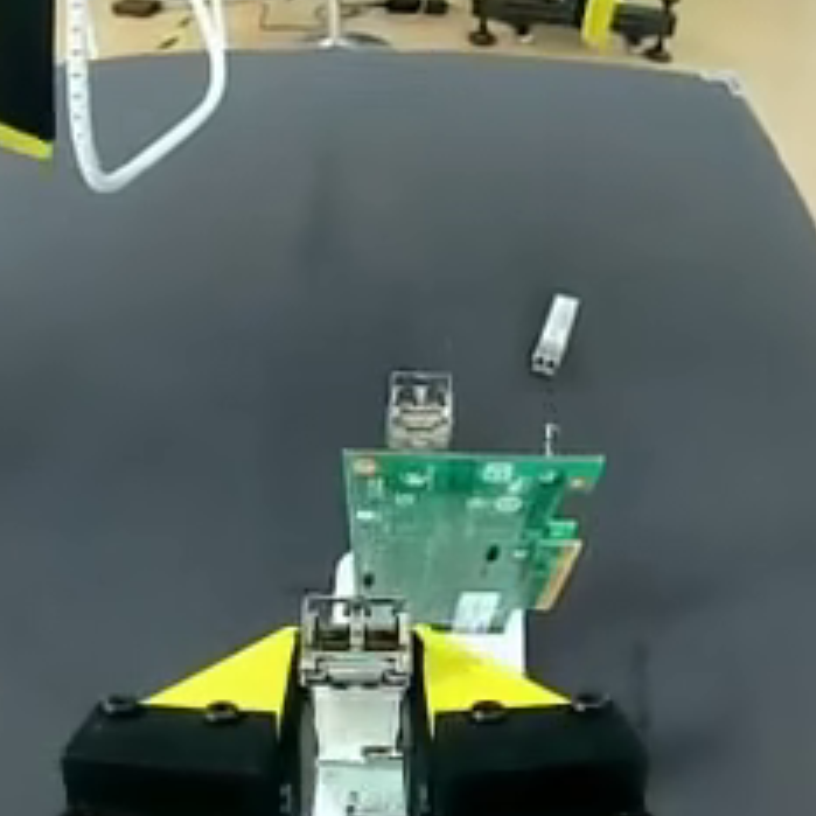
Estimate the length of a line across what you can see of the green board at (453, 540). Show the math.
Real span ≈ 6.8 cm
Edges: (349, 537), (580, 545)
Span in the image = √((580 - 349)² + (545 - 537)²) = 231 px
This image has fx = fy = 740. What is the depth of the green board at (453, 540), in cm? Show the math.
Distance = focal length · real span / span in the image = 740 · 6.8 / 231 = 21.8 cm
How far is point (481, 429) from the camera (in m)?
0.367
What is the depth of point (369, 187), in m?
0.492
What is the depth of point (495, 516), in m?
0.200
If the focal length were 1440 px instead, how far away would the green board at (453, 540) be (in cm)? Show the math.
Distance = focal length · real span / span in the image = 1440 · 6.8 / 231 = 42.4 cm
